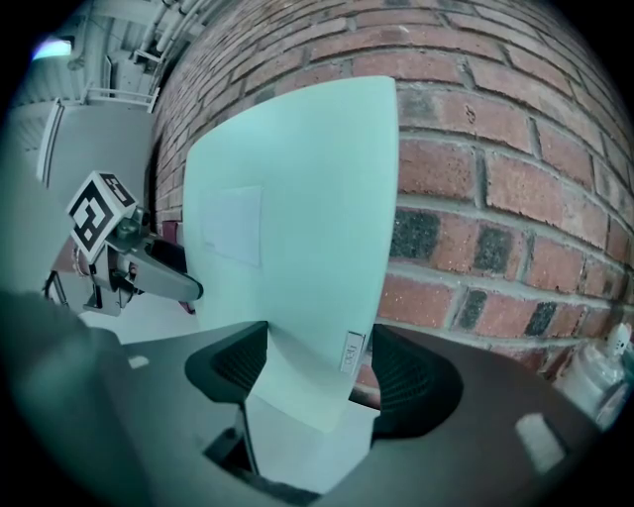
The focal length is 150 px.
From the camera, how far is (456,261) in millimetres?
97

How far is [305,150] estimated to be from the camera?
0.07m

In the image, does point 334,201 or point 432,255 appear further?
point 432,255

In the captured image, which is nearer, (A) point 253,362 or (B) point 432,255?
(A) point 253,362

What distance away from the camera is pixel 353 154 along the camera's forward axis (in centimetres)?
6.2

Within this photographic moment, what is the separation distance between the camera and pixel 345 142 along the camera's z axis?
6.2 cm

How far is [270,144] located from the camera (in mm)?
80

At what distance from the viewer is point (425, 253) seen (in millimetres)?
108

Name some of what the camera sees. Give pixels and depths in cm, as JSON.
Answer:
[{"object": "box", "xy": [297, 228], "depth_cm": 8.0}]

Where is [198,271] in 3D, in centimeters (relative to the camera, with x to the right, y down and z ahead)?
(-12.2, 2.1, 12.7)

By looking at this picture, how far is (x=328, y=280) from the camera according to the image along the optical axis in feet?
0.25

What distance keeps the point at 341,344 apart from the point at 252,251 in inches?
3.20

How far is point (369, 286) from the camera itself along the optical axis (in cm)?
6.7

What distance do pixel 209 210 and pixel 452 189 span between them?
20.0 centimetres

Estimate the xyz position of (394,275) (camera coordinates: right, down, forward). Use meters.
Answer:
(0.066, 0.022, 0.122)

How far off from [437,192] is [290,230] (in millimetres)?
114

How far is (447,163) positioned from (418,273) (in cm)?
9.3
